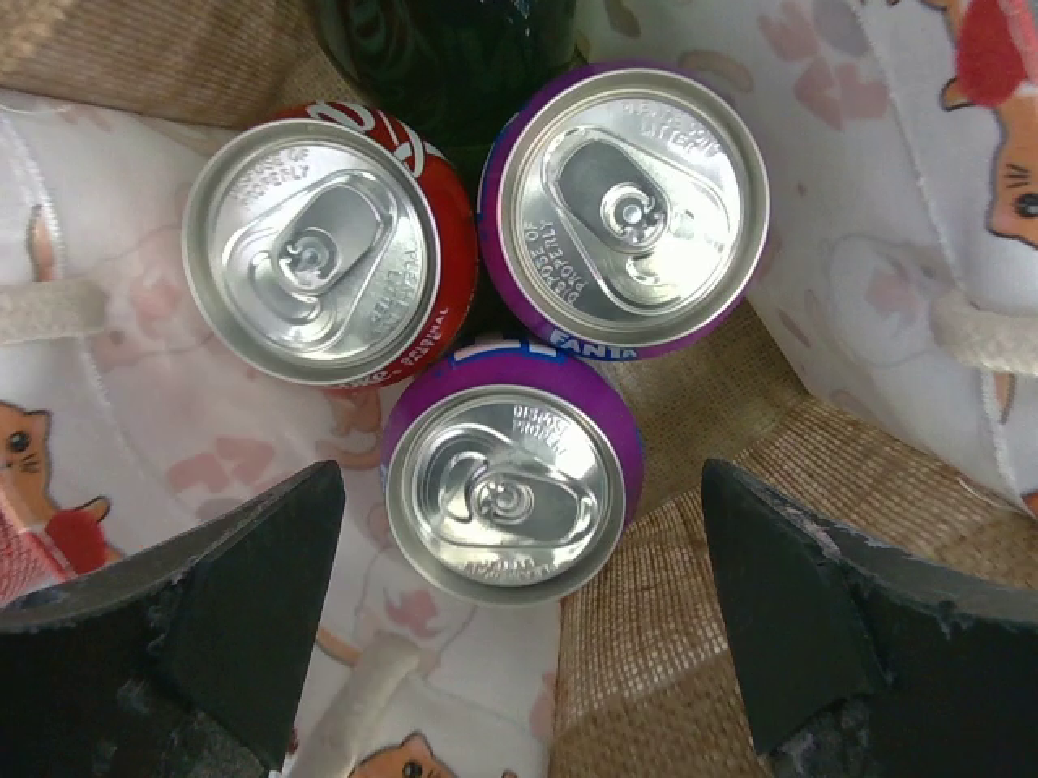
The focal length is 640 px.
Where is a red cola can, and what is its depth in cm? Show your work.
Location: (333, 255)
Edge pixels: (184, 245), (476, 245)
Span in pixels = 476 - 184 = 292 px
Physical span ≈ 6.1 cm
Depth = focal length · physical span / span in pixels = 640 · 6.1 / 292 = 13.4 cm
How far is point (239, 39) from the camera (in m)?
0.171
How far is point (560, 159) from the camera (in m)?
0.126
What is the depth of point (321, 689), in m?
0.136
